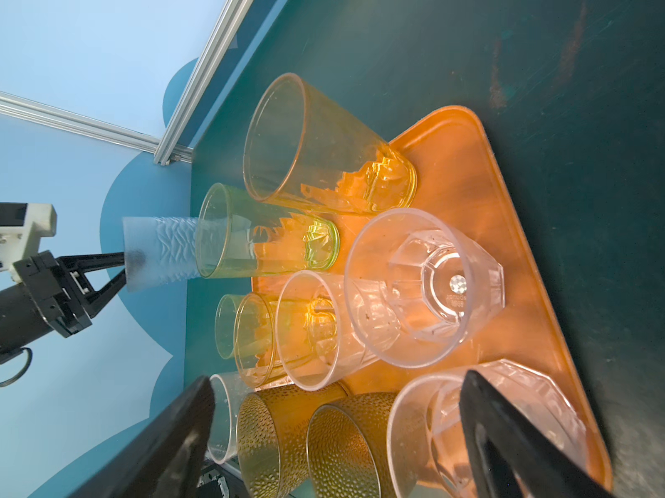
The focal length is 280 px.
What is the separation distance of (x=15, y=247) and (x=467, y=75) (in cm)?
47.5

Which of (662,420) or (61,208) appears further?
(61,208)

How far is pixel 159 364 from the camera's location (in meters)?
0.71

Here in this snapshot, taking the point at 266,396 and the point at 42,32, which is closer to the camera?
the point at 266,396

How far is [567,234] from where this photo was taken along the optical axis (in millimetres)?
182

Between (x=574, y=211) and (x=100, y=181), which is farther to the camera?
(x=100, y=181)

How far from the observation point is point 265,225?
26.3 centimetres

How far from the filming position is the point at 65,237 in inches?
25.89

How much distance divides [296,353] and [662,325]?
0.23m

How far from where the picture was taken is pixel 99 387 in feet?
2.11

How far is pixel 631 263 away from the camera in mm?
161

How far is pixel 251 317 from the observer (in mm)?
311

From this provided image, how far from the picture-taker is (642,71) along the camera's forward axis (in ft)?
0.52

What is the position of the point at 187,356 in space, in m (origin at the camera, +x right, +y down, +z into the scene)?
(-0.365, 0.251, 0.719)

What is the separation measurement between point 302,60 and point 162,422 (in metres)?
0.49

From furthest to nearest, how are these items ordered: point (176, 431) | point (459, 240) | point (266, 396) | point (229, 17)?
point (229, 17) → point (266, 396) → point (459, 240) → point (176, 431)

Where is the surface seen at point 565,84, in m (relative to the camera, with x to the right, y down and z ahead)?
(0.159, -0.105, 0.185)

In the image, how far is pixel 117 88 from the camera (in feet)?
2.10

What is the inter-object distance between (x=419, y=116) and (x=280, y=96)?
0.14 metres

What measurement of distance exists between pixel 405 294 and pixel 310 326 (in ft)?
0.32

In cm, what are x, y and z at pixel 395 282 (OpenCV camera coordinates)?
(5.0, 2.4, 22.4)

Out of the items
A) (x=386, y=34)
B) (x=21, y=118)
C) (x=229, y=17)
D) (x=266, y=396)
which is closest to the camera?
(x=266, y=396)

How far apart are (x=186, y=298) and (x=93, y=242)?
252mm
